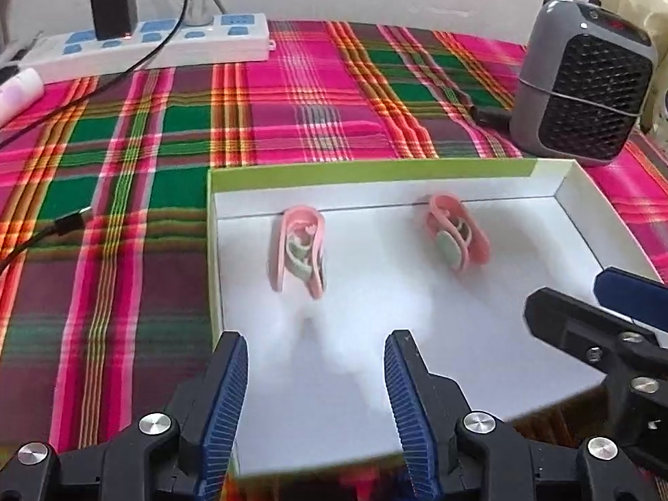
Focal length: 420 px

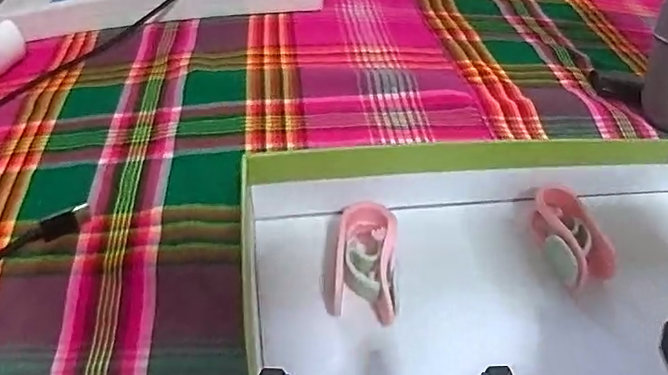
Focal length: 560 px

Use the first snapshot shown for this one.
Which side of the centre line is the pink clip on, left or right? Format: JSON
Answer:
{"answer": "right"}
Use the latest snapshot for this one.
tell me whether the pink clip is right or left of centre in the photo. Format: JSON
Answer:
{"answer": "right"}
